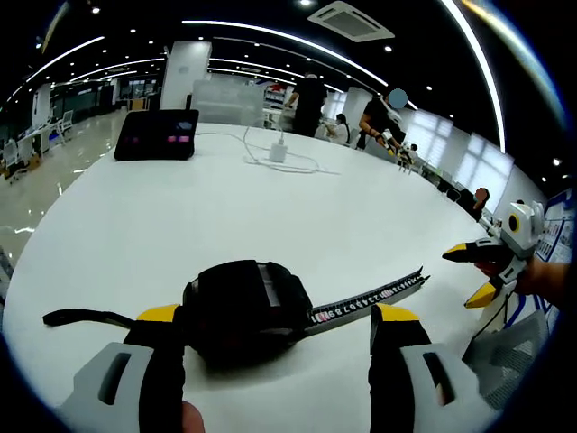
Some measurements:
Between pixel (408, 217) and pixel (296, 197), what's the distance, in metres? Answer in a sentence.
The actual distance between pixel (408, 217) and pixel (296, 197) is close to 0.359 m.
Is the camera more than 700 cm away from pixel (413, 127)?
no
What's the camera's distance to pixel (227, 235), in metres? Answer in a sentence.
The camera sees pixel (227, 235) at a depth of 0.248 m.
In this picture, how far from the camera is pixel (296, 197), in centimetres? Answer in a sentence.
Measured from the camera, pixel (296, 197) is 38.9 cm away.
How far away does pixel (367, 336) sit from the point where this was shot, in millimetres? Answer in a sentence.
In camera coordinates, pixel (367, 336) has a depth of 164 mm.
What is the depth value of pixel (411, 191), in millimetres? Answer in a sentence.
From where the picture was taken, pixel (411, 191) is about 781 mm away.
